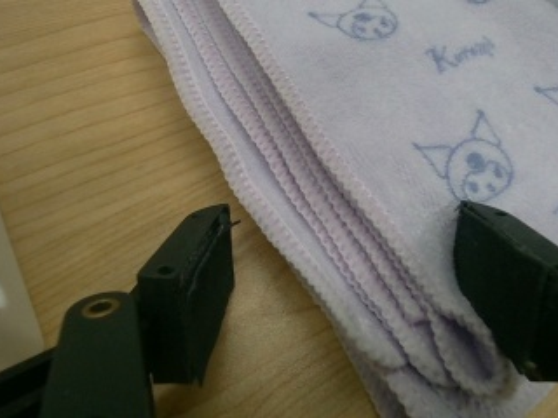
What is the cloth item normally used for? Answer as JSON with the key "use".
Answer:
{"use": "drying or wiping"}
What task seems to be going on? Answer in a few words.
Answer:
Gripping a folded towel
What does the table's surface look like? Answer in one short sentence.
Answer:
The table has a light brown wood-grain pattern.
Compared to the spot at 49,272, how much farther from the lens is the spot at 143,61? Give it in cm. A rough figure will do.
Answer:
4 cm behind.
